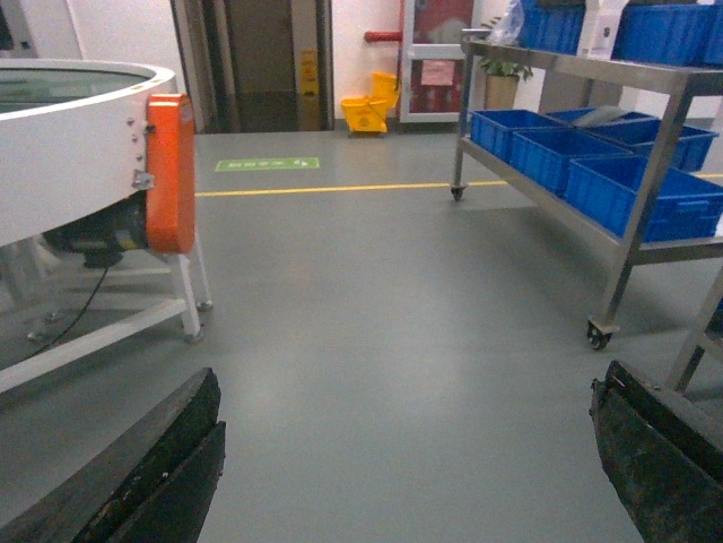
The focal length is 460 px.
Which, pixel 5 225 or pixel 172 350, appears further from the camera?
pixel 172 350

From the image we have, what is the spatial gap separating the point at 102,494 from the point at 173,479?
15mm

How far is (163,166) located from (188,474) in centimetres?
127.0

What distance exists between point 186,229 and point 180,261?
205mm

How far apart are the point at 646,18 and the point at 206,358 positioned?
1.960m

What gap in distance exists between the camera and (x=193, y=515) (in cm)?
9.0

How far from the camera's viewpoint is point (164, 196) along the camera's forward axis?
120.2 cm

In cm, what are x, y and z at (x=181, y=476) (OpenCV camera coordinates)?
(-3.5, 3.6, 8.3)

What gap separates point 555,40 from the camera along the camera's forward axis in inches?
77.52

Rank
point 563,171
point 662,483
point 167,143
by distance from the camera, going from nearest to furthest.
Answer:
point 662,483
point 167,143
point 563,171

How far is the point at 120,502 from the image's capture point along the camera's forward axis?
6.9 cm

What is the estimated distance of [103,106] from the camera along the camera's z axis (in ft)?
3.376

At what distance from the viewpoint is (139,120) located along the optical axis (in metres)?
1.135

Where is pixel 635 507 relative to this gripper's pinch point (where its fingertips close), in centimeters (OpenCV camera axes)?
(4.9, 2.7, 0.0)

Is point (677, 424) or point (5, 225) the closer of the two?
point (677, 424)

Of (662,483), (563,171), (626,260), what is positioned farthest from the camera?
(563,171)

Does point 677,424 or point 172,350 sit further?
point 172,350

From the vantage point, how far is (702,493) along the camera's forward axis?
2.75 inches

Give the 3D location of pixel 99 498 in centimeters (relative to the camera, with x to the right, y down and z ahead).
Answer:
(-4.0, 3.2, 6.6)

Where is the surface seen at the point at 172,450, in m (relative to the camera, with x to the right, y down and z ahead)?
(-0.036, 0.030, 0.081)

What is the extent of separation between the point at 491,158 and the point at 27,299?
2.042m

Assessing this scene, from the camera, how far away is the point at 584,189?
65.49 inches

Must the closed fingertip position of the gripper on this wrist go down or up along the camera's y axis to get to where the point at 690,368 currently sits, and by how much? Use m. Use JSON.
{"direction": "down", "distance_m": 0.231}

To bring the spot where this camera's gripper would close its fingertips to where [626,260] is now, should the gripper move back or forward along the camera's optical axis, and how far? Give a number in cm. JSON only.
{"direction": "forward", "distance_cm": 132.8}

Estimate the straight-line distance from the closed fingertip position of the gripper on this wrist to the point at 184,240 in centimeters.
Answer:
128.7

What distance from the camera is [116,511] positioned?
69mm

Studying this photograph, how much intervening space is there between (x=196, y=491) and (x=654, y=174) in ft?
4.909
